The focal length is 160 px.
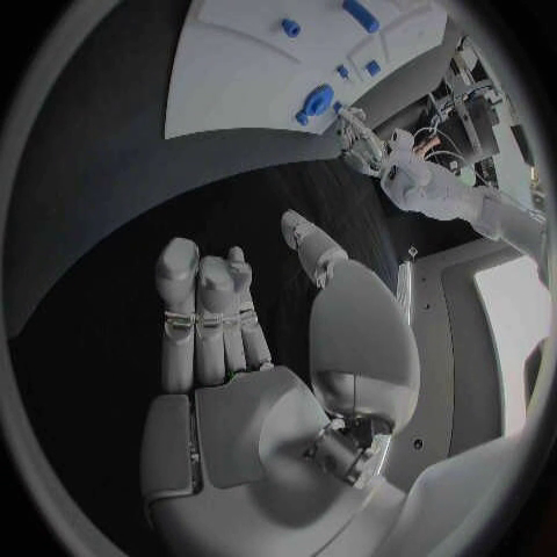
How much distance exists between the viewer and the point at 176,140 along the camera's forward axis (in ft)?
0.475

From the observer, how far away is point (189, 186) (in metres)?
0.246

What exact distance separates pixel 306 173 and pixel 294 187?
0.217 metres

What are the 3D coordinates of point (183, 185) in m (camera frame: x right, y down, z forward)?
(-0.160, -0.133, 0.232)

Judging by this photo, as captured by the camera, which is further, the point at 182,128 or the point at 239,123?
the point at 239,123

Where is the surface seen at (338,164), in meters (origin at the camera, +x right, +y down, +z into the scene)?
(0.669, -0.953, 1.382)

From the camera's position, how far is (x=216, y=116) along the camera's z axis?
0.148 metres

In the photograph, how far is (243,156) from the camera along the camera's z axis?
0.281m

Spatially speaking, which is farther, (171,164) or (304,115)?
(304,115)

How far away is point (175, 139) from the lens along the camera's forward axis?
0.142 metres

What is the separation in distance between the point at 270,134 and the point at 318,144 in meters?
0.277

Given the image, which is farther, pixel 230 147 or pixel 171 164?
pixel 230 147

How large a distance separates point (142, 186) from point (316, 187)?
1108mm

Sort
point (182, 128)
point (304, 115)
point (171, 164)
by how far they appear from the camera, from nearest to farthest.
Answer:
1. point (182, 128)
2. point (171, 164)
3. point (304, 115)

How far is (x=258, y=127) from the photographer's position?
21.5cm

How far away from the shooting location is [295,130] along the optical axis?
0.970ft

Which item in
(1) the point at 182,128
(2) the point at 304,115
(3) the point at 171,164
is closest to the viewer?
(1) the point at 182,128

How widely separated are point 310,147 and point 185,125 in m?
0.431

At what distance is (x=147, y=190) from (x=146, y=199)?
0.016 m

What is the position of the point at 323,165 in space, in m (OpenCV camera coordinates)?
(0.422, -0.777, 1.169)

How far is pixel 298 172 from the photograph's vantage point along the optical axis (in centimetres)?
94.5

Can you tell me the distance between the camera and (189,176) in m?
0.225

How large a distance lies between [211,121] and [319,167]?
4.004 feet
